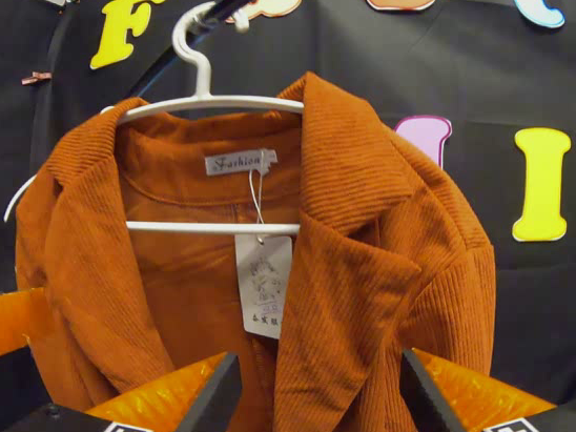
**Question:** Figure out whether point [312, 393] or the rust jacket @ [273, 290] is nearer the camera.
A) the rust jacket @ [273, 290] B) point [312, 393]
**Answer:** B) point [312, 393]

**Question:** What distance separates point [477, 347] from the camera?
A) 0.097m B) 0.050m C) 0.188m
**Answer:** C) 0.188m

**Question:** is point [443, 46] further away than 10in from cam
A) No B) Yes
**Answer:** B) Yes

